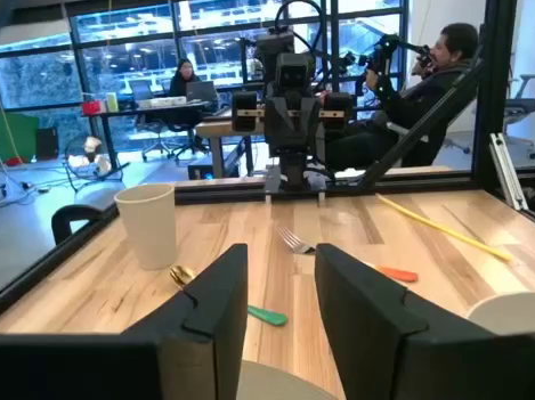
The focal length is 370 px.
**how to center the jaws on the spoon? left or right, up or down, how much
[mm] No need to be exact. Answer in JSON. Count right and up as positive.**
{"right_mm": -1, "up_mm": -204}

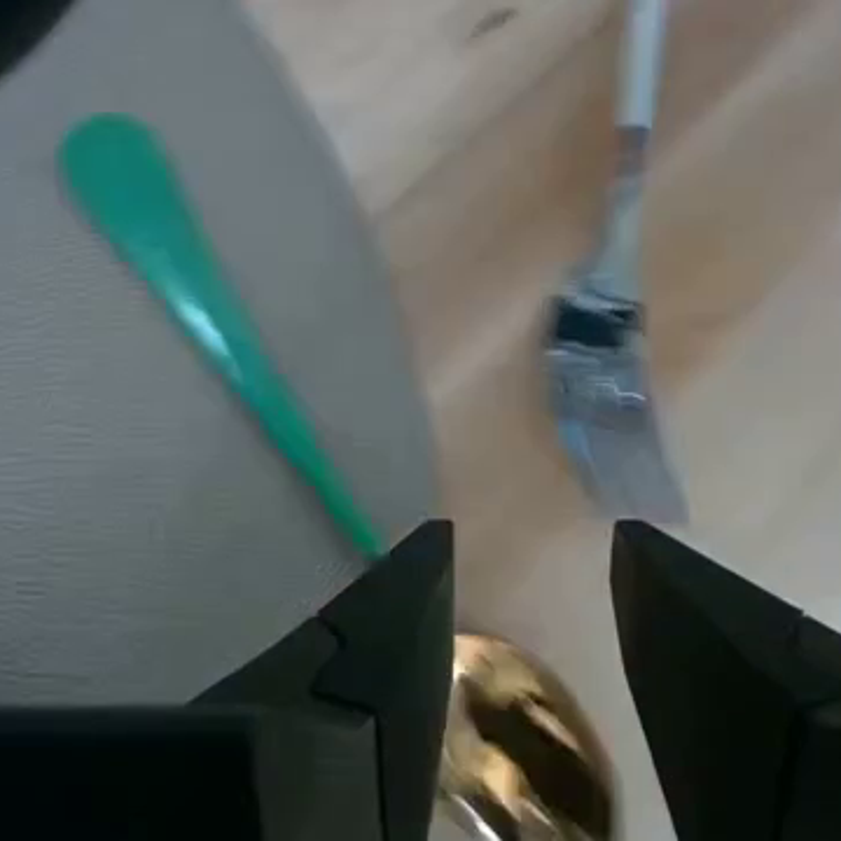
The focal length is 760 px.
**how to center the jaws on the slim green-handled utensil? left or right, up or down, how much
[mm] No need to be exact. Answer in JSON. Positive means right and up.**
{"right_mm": -76, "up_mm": 54}

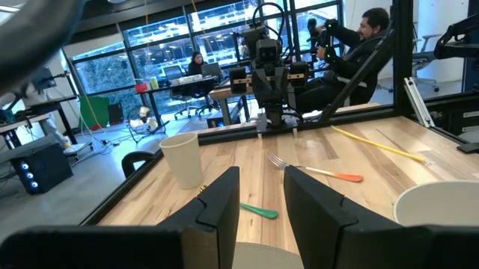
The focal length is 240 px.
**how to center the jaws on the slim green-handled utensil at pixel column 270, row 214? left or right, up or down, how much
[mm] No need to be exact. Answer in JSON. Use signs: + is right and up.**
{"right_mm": 37, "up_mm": -200}

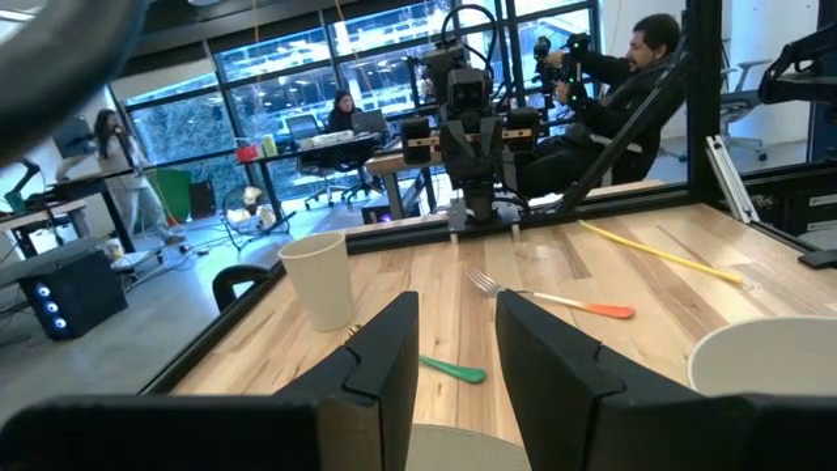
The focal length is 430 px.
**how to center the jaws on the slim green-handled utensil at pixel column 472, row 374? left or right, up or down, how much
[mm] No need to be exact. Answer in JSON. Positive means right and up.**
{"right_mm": 37, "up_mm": -200}

